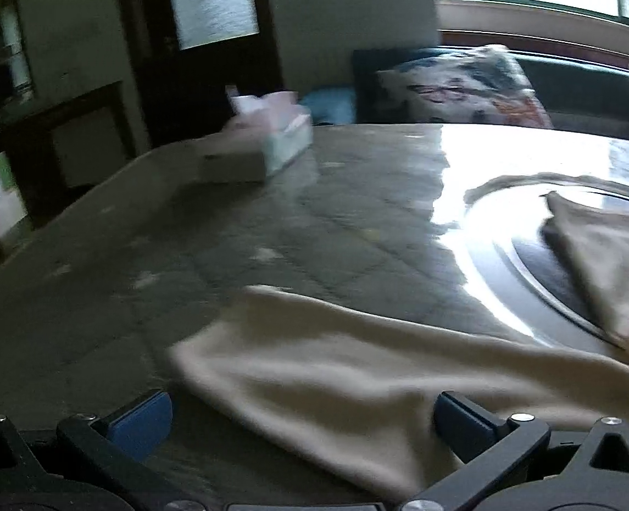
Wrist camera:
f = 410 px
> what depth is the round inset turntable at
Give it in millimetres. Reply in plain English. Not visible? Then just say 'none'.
The round inset turntable sits about 252 millimeters away.
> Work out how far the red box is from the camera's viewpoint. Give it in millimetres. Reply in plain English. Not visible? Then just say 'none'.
none
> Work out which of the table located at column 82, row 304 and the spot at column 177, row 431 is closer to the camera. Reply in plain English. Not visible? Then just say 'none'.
That's the spot at column 177, row 431.
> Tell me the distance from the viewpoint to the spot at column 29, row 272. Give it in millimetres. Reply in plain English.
Depth: 316 millimeters.
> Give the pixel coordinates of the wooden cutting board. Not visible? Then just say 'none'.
none
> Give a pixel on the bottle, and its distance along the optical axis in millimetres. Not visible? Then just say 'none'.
none
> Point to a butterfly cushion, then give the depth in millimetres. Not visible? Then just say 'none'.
column 461, row 84, 1424 millimeters
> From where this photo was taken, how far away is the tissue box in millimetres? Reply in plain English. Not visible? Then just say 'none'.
Depth: 389 millimeters.
